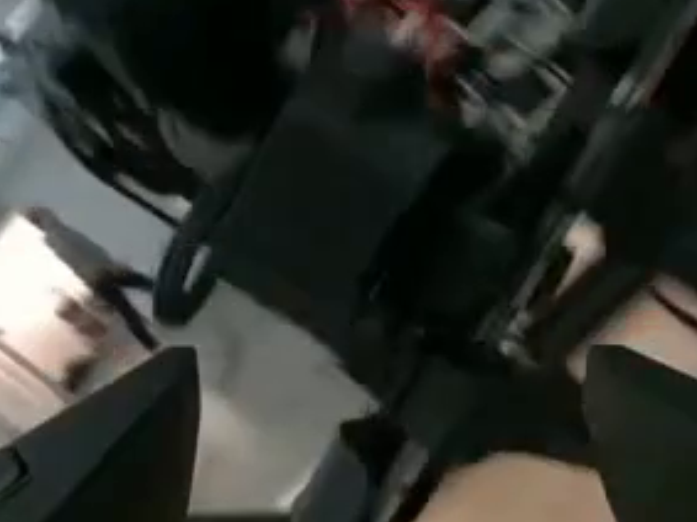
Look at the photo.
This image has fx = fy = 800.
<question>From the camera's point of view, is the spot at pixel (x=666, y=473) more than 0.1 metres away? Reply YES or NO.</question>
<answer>NO</answer>
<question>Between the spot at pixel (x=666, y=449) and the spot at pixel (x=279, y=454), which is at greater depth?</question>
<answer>Looks like the spot at pixel (x=279, y=454).</answer>
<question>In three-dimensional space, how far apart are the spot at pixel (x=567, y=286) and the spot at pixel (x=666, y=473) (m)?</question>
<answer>I get 0.631 metres.</answer>
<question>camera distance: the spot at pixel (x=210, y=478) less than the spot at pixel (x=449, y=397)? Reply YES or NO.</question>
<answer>NO</answer>
